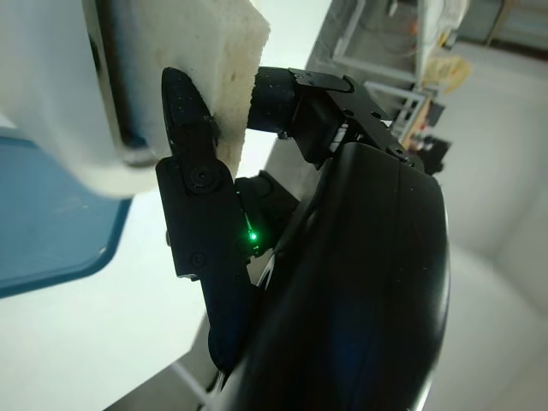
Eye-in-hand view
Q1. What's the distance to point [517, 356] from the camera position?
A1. Around 2.84 m

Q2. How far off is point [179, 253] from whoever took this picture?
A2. Around 0.07 m

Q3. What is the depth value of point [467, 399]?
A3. Around 2.95 m

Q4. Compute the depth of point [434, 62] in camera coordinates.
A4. Around 1.59 m

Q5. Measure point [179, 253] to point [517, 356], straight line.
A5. Around 4.43 m

